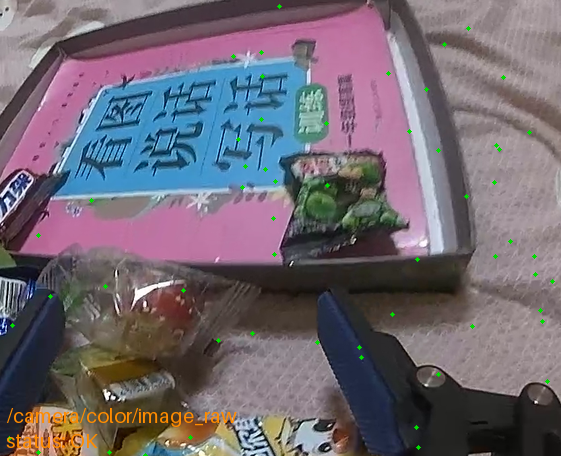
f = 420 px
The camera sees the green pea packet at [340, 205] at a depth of 6.5 inches.
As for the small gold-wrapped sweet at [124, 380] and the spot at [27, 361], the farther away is the small gold-wrapped sweet at [124, 380].
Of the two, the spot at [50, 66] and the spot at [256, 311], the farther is the spot at [50, 66].
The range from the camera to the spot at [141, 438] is 5.3 inches.
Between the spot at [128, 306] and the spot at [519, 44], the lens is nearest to the spot at [128, 306].
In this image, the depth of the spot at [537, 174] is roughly 7.4 inches.
